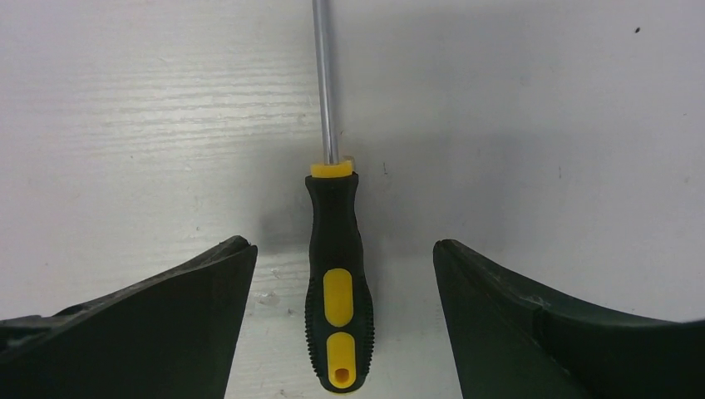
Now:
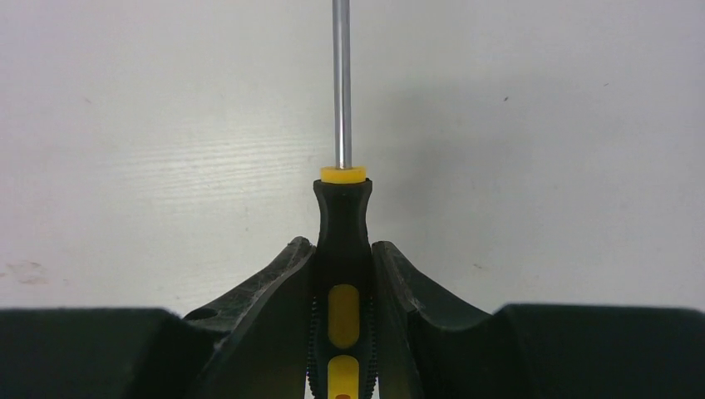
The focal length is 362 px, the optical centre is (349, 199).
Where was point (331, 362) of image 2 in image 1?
moved
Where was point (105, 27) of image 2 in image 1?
out of view
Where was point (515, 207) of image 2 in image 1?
[621, 211]
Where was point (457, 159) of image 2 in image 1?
[544, 131]
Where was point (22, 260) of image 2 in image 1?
out of view
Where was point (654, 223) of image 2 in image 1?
out of view
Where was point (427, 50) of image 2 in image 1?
out of view
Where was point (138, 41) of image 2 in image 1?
out of view
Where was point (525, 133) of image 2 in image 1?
[661, 92]
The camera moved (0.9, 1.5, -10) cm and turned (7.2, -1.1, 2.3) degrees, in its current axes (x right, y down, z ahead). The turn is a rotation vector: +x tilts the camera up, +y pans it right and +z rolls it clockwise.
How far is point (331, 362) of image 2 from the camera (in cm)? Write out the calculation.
Match in image 1: it moved, so can't triangulate
Estimated depth ≈ 13.1 cm
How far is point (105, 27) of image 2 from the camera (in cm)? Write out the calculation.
Match in image 1: out of view, so can't triangulate
Estimated depth ≈ 23.4 cm
